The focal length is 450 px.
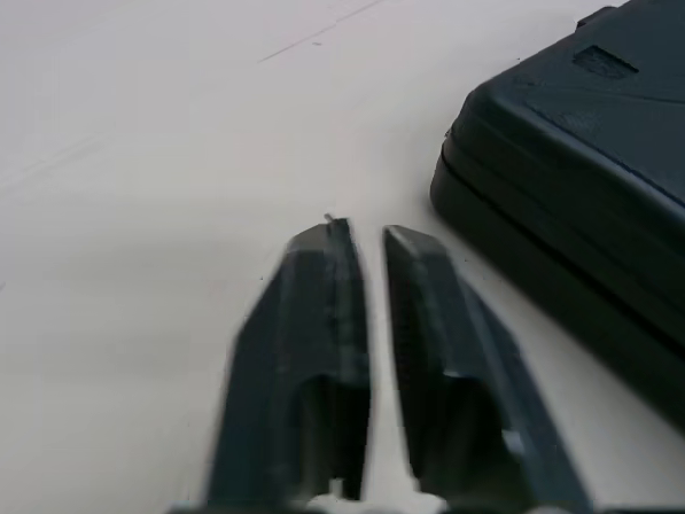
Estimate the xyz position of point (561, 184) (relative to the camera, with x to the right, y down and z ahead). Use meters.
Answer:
(0.069, -0.023, 0.142)

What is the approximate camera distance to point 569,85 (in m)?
0.156

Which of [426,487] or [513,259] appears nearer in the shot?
[426,487]

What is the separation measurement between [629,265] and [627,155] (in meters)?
0.033

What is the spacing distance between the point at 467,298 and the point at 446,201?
0.395ft

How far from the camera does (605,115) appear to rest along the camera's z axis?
14.7 cm

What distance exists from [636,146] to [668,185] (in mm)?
17

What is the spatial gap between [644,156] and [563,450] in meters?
0.112

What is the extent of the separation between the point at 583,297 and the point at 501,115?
0.067 meters

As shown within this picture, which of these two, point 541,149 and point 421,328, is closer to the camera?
point 421,328

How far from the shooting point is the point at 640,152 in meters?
0.138

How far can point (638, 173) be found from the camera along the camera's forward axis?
0.130 m

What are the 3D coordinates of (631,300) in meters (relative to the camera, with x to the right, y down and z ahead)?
(0.090, 0.013, 0.139)

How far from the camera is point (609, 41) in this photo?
0.578 feet

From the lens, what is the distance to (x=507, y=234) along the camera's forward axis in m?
0.165

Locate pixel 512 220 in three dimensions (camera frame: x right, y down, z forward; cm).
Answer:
(6.1, -1.3, 16.3)

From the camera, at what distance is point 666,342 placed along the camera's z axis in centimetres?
13.7

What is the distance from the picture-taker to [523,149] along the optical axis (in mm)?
147

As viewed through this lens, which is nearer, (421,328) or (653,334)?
(421,328)

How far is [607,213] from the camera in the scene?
135 millimetres
